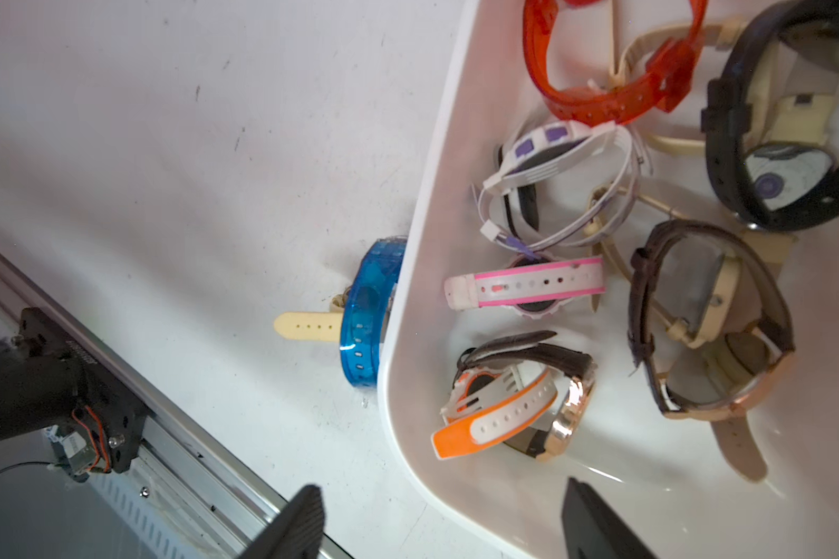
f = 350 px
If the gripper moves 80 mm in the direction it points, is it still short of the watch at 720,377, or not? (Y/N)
N
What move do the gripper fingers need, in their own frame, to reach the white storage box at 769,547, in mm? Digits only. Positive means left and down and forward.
-114, 42, 15
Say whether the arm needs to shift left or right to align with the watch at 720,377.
right
